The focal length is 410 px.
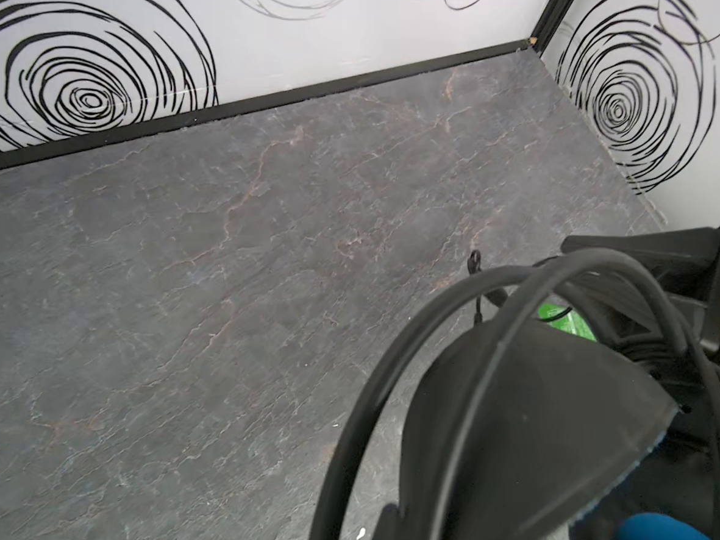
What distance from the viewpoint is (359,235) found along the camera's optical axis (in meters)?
0.553

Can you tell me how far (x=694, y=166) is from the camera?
2.003 ft

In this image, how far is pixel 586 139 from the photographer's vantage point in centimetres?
69.1

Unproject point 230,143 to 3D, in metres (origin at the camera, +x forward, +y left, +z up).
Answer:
(0.583, 0.167, 0.156)

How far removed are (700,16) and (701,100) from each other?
0.110 meters

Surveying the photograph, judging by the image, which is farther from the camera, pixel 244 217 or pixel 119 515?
pixel 244 217

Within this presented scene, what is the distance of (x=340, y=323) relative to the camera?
1.644 ft

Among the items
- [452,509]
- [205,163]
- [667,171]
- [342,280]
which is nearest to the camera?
[452,509]

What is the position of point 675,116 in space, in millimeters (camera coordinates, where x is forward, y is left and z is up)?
(618, -520, 238)

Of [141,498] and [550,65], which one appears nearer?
[141,498]

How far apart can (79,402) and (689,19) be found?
2.984 ft

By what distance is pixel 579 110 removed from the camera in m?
0.780

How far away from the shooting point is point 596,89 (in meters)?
0.733

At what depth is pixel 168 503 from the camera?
41.0 centimetres

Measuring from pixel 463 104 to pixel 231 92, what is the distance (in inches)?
14.11

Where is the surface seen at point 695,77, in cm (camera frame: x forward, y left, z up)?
(57.5, -51.7, 27.9)

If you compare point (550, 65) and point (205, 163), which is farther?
point (550, 65)

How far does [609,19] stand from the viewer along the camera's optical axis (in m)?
0.675

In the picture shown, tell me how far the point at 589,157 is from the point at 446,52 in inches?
12.15

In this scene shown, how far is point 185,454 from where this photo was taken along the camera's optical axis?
1.405ft

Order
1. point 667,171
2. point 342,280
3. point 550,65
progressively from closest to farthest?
point 342,280 < point 667,171 < point 550,65

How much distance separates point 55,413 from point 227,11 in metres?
0.457

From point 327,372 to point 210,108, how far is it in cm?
39.8
